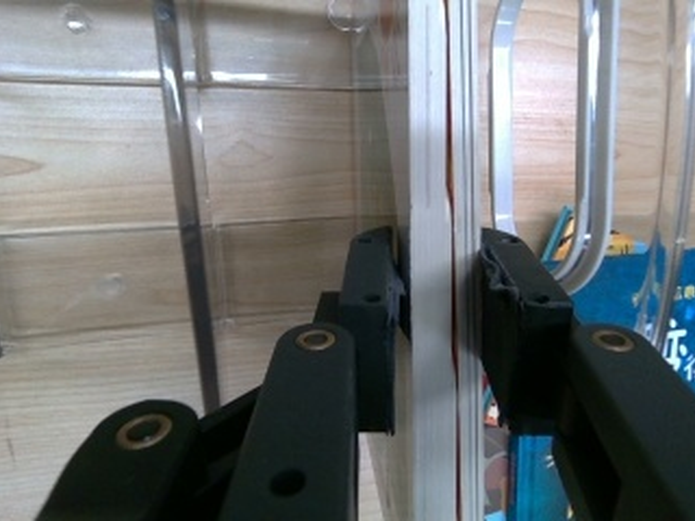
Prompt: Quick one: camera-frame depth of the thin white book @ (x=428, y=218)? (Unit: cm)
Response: 9.4 centimeters, roughly.

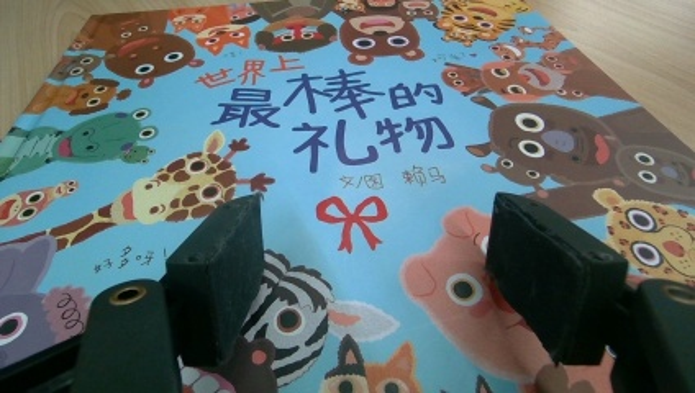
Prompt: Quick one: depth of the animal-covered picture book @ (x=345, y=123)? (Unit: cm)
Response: 14.7 centimeters, roughly.

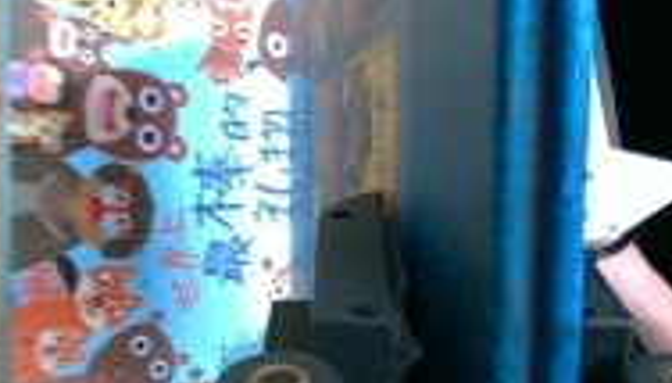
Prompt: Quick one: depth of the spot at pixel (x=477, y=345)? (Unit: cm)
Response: 7.2 centimeters, roughly.

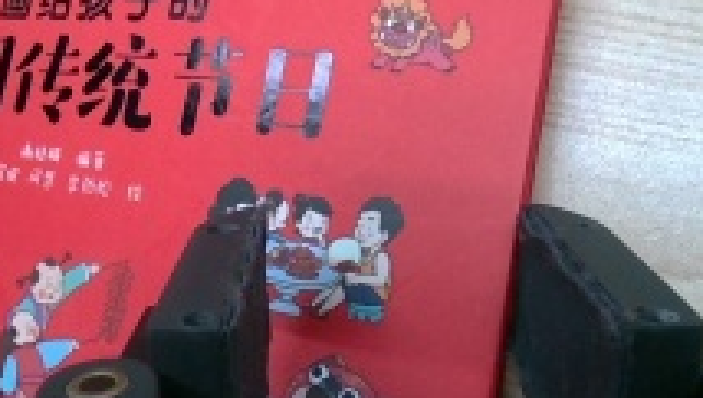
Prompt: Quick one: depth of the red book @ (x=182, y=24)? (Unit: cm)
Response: 13.5 centimeters, roughly.

